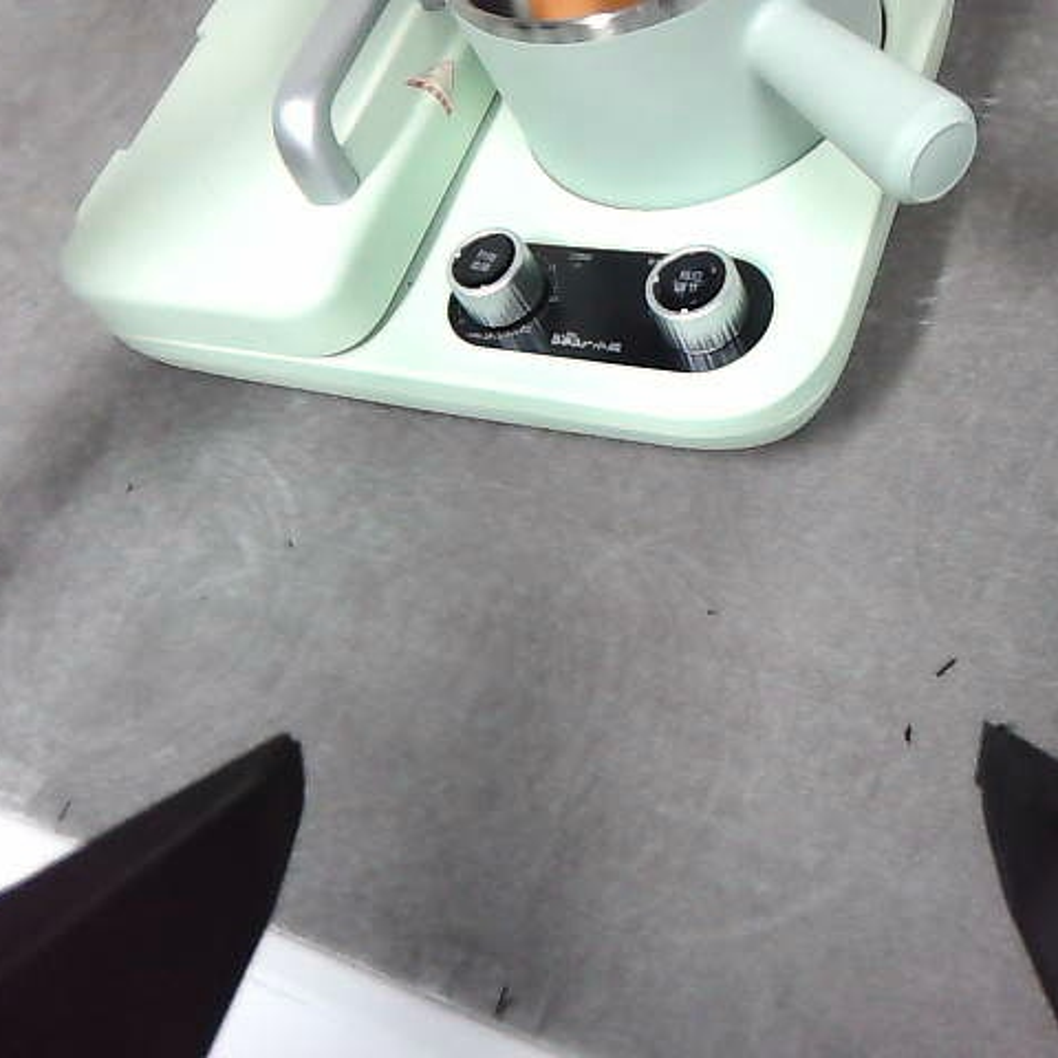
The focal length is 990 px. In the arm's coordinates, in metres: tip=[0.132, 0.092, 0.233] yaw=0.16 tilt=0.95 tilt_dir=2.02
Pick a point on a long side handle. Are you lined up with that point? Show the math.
Long side handle: at (900, 126)
Going straight down, the gripper lands at: (904, 968)
Gap right in the image ~ 0.044 m
Gap up in the image ~ 0.204 m
Image right, in the arm's axes = (cos(yaw), sin(yaw)) = (cos(0.16), sin(0.16)) = (0.987, 0.159)
Image up, in the arm's axes = (-sin(yaw), cos(yaw)) = (-0.159, 0.987)
Move = gap right * image right + gap up * image up = 0.044 * (0.987, 0.159) + 0.204 * (-0.159, 0.987) = (0.011, 0.208) m
New position = tip + move = (0.132, 0.092) + (0.011, 0.208) = (0.143, 0.300) m
Distance to move = sqrt(0.011**2 + 0.208**2) = 0.208 m
Lined up (within 0.02 m)? 0.208 >= 0.02, so no
